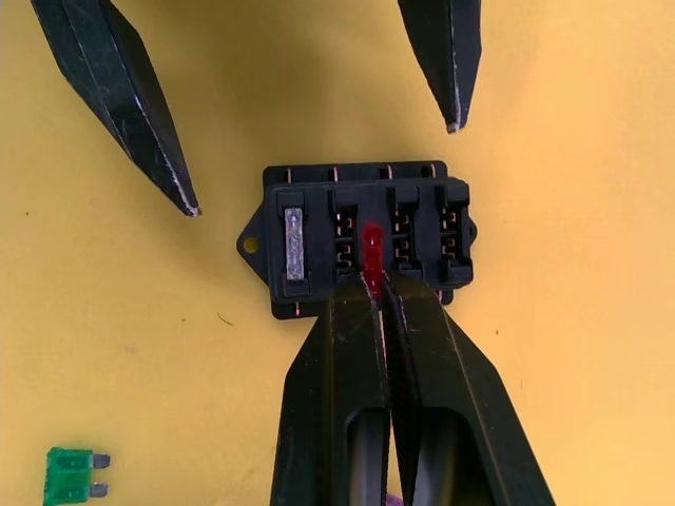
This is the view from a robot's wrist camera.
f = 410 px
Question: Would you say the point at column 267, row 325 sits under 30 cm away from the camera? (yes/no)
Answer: Yes

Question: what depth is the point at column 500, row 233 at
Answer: Approx. 16.1 cm

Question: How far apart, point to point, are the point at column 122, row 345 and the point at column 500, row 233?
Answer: Approx. 14.3 cm

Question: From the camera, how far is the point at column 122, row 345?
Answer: Approx. 13.9 cm

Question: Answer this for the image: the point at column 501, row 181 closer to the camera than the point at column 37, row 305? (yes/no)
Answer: No

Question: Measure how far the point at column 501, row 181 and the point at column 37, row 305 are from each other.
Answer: Approx. 17.0 cm

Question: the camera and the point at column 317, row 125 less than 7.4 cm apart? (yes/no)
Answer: No

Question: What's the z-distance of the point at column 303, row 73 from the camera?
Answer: Approx. 14.6 cm

